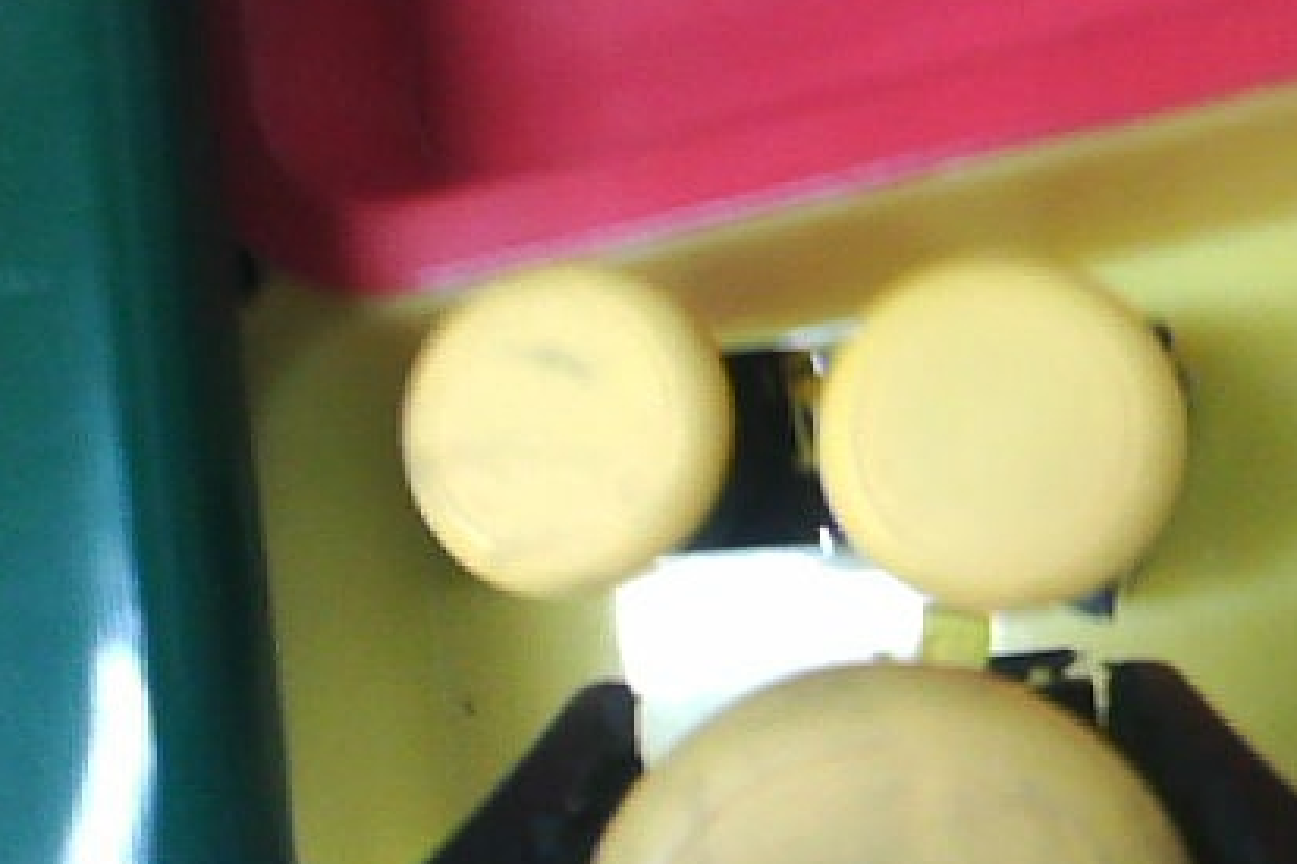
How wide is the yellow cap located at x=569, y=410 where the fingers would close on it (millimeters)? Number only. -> 38
